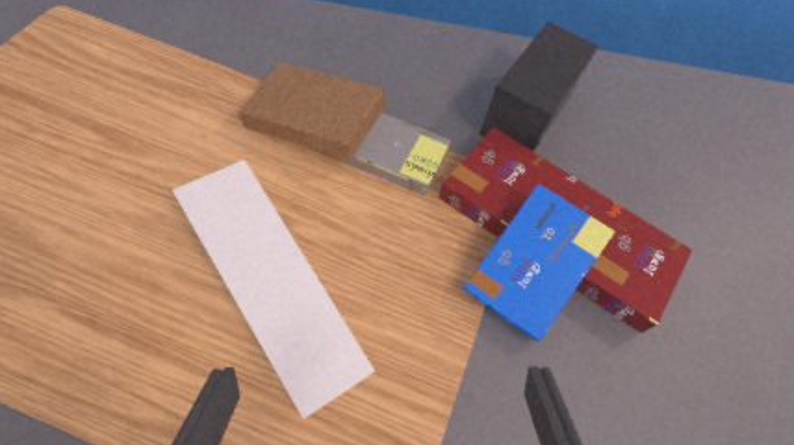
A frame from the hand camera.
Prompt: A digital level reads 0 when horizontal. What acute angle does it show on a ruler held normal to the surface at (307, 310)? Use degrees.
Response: 81°

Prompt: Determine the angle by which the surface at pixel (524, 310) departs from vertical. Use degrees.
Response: 70°

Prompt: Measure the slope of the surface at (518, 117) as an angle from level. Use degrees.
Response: 90°

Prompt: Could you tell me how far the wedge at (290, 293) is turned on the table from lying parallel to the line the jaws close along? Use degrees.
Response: 55°

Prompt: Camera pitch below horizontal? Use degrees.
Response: 58°

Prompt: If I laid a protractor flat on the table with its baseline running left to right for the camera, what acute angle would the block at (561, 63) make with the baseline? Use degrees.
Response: 57°

